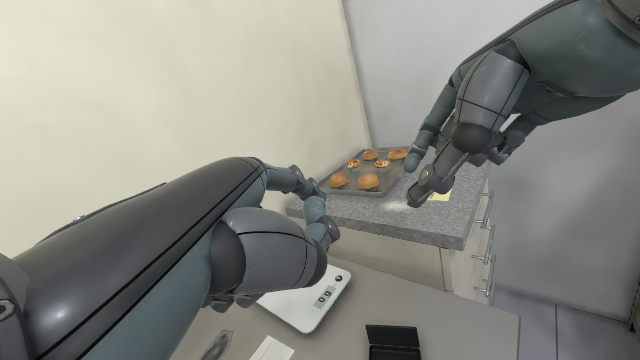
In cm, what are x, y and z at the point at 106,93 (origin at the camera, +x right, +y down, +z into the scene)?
(-46.1, -18.7, 51.5)

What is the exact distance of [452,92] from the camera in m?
0.231

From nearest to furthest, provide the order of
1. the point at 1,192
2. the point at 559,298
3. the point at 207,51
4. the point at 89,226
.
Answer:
the point at 89,226 → the point at 1,192 → the point at 207,51 → the point at 559,298

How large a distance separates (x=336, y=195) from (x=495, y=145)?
0.664 metres

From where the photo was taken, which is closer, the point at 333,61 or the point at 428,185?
the point at 428,185

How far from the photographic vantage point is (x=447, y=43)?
3.097ft

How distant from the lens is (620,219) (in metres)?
0.866

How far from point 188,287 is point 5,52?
67.0cm

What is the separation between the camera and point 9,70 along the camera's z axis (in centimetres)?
41.9

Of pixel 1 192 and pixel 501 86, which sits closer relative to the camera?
pixel 501 86

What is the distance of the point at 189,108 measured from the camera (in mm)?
639

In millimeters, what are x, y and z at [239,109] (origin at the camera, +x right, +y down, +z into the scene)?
(-252, -221, 747)

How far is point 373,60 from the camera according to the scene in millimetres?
1148

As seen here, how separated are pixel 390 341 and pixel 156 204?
17.82 inches

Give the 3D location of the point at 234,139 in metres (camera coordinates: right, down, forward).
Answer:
(-0.264, -0.125, 0.738)

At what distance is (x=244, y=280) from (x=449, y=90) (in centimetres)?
24.5

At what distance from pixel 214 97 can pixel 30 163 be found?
39.7cm

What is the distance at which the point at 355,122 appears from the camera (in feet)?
4.041

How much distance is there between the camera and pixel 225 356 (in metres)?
0.483

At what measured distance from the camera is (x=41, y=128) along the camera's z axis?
0.449 meters

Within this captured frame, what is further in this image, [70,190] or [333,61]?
[333,61]

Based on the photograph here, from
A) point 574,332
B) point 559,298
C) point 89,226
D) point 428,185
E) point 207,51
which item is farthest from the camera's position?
point 559,298

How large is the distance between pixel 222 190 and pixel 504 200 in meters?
1.311
